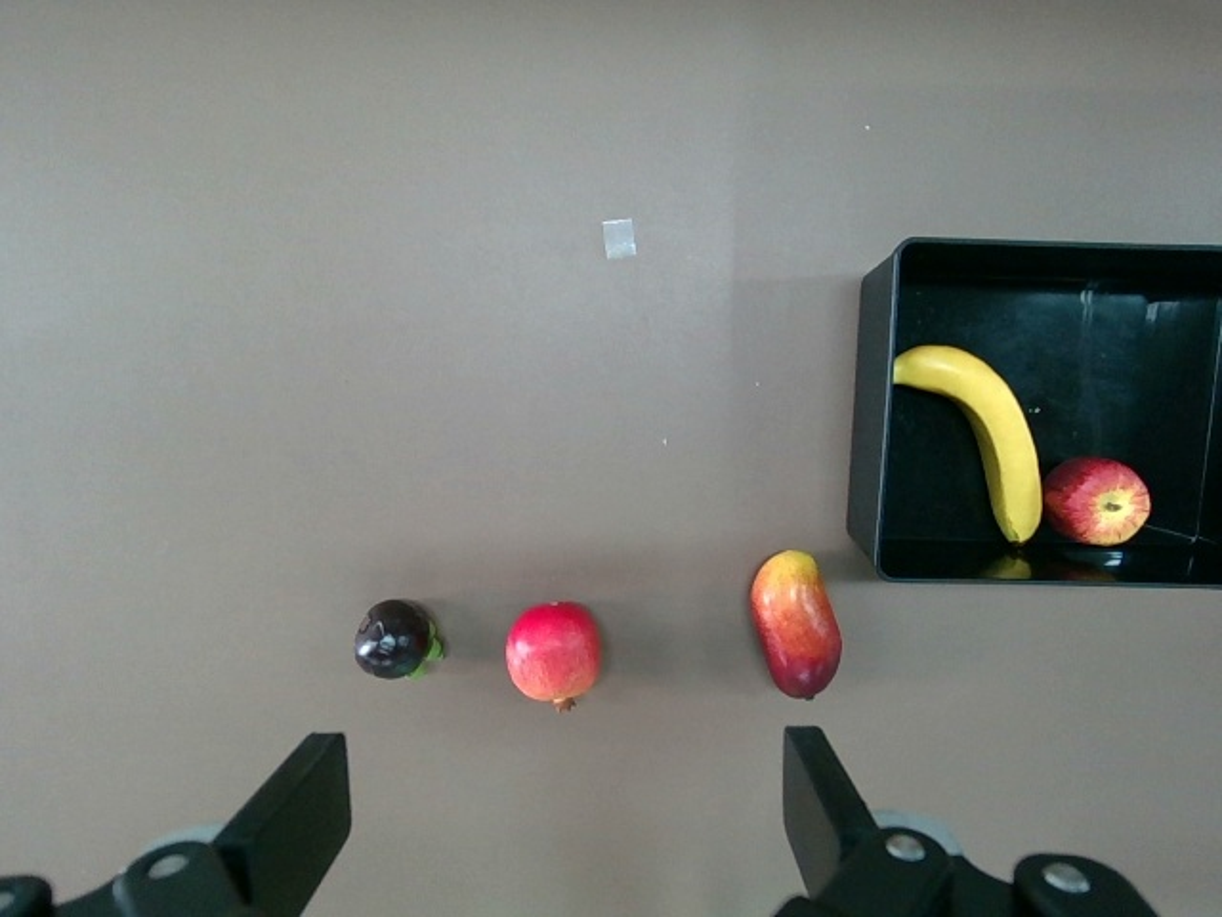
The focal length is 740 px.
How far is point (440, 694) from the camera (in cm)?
64.0
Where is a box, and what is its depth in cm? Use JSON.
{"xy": [869, 440], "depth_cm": 55.0}
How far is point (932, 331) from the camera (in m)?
0.603
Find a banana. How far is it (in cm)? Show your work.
Position in the image: (982, 432)
Edges: (924, 346), (1041, 509)
Apparent span = sqrt((1041 - 924)^2 + (509 - 346)^2) = 201 px
Actual span: about 16.2 cm
Distance from the camera = focal length * actual span / apparent span = 740 * 16.2 / 201 = 59.6 cm
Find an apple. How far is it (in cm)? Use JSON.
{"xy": [1095, 501], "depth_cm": 55.6}
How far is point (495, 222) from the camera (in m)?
0.589
